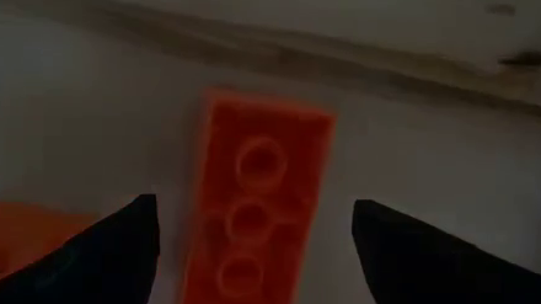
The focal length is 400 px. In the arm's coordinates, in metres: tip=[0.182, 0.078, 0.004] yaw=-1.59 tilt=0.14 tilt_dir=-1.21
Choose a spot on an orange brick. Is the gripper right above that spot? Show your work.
Orange brick: pixel (255, 211)
Where the gripper would land: (261, 210)
Gap right in the picture ~ -0.003 m
Gap up in the picture ~ 0.003 m
Picture right, in the arm's axes = (cos(yaw), sin(yaw)) = (cos(-1.59), sin(-1.59)) = (-0.019, -1.000)
Picture up, in the arm's axes = (-sin(yaw), cos(yaw)) = (1.000, -0.019)
Move = gap right * picture right + gap up * picture up = -0.003 * (-0.019, -1.000) + 0.003 * (1.000, -0.019) = (0.003, 0.003) m
New position = tip + move = (0.182, 0.078) + (0.003, 0.003) = (0.185, 0.081) m
Distance to move = sqrt(0.003**2 + 0.003**2) = 0.004 m
Lined up (within 0.02 m)? 0.004 < 0.02, so yes
